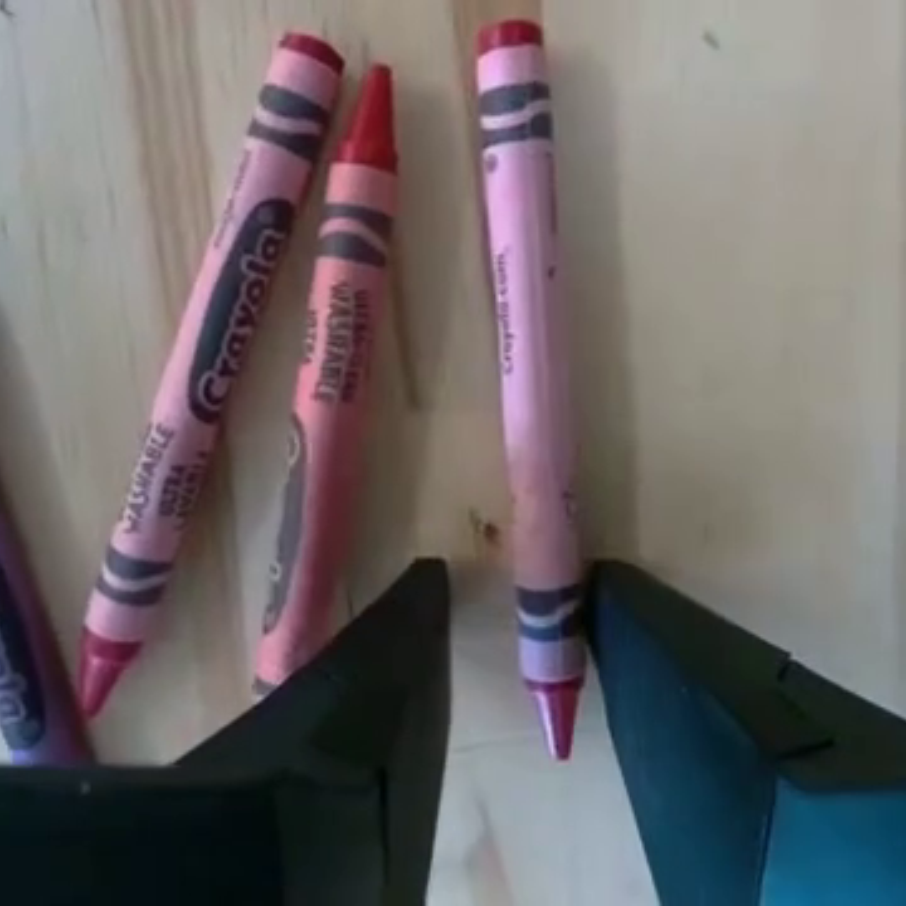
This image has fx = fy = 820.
1. In the photo, is the purple crayon near (36,718) right or left of the pink crayon near (305,71)? Format: JSON
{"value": "left"}
2. I need the red-pink crayon near (361,190) at the purple crayon near (36,718). Do I move it left or right in the picture? Format: JSON
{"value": "left"}
3. Down or up: in the picture, where is the purple crayon near (36,718) compared with the pink crayon near (305,71)? Format: JSON
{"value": "down"}
4. In the image, does the purple crayon near (36,718) appear up or down from the red-pink crayon near (361,190)? Format: JSON
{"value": "down"}
